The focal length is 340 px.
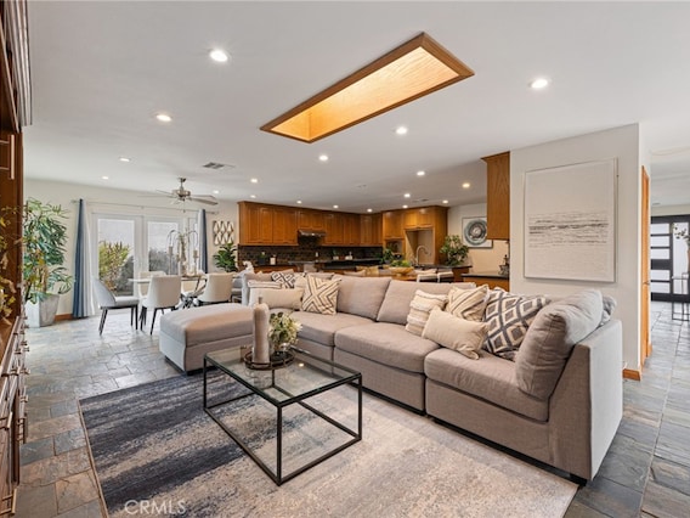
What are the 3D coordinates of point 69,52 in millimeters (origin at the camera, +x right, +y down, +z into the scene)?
(-1623, -1214, 1958)

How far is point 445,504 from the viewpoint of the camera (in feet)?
5.39

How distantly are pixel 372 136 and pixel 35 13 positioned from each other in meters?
2.57

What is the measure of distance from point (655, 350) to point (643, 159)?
92.2 inches

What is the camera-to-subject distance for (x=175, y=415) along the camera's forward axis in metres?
2.47

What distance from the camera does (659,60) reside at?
81.5 inches

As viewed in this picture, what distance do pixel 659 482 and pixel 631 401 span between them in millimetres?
1152

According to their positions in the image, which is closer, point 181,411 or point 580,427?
point 580,427

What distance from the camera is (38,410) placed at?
8.41 ft

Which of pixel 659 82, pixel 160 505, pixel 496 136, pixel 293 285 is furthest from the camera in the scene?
pixel 293 285

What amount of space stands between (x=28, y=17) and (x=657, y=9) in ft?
10.2

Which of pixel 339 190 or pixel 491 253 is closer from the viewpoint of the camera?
pixel 339 190

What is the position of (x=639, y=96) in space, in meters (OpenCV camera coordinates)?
(2.21, -1.22, 2.54)

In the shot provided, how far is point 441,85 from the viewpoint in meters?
2.32

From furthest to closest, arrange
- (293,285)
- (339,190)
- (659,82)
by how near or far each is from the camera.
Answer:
(339,190) > (293,285) > (659,82)

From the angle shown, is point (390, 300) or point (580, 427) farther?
point (390, 300)

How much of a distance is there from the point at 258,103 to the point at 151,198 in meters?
5.27

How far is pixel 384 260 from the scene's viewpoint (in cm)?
941

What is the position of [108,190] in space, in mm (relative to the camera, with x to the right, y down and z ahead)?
(-4458, -1295, 6272)

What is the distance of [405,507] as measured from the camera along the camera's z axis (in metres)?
1.62

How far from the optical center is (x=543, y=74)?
7.32 ft

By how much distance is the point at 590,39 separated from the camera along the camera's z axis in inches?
73.5

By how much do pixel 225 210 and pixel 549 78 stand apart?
6.85m
